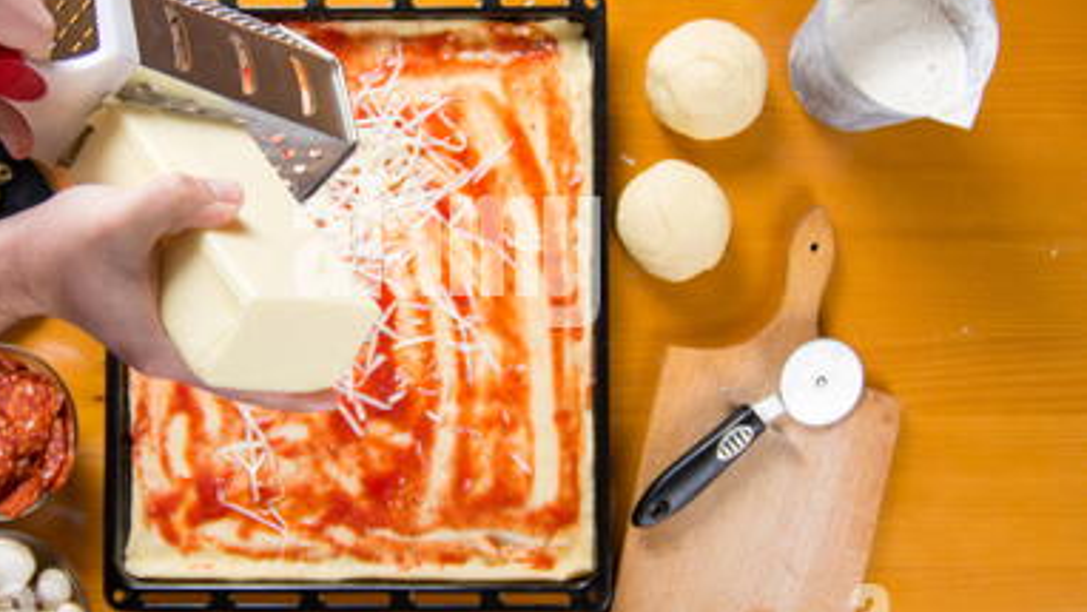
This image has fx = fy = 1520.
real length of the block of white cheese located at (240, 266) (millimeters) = 198
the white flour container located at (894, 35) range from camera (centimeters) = 105.7
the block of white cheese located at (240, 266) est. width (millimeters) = 98
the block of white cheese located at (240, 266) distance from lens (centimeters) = 82.7
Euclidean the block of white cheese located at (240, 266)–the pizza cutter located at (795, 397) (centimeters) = 45.4
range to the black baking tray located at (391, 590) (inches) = 42.3
